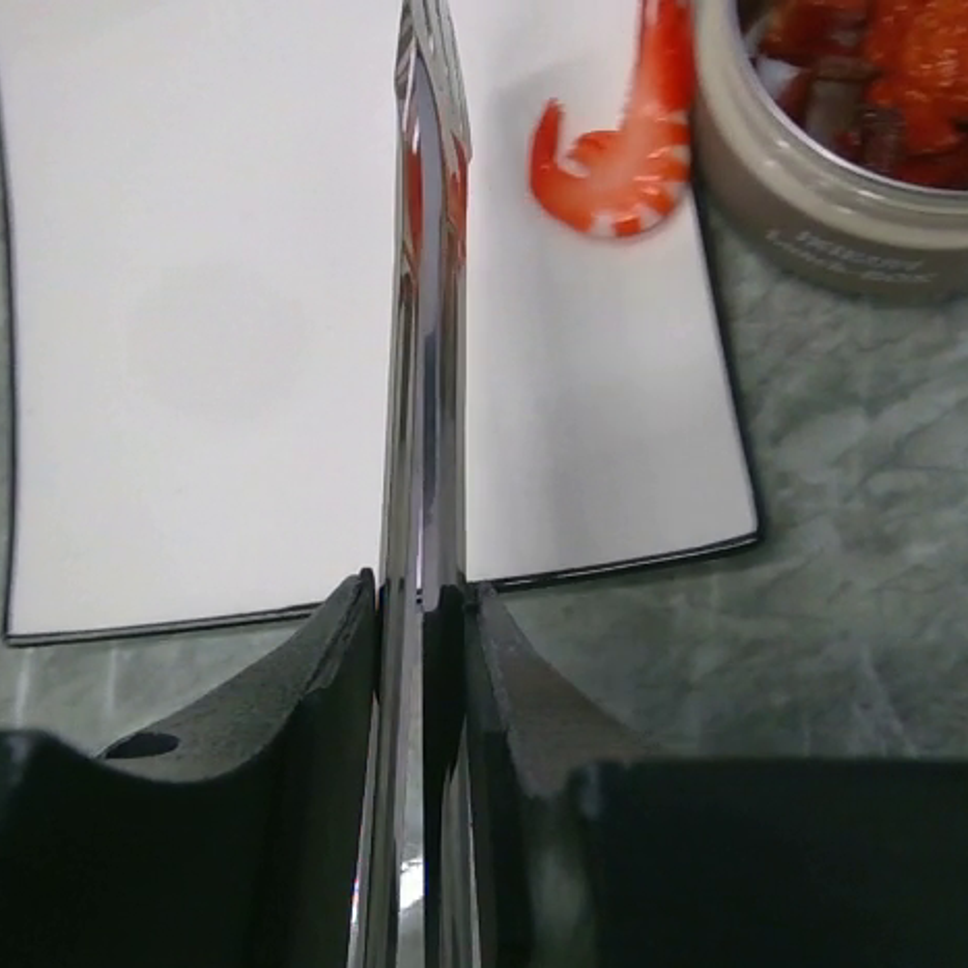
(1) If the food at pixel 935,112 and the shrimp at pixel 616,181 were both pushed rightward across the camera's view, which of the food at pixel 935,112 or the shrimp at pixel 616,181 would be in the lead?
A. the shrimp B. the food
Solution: B
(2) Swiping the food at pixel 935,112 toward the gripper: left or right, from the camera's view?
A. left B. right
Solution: A
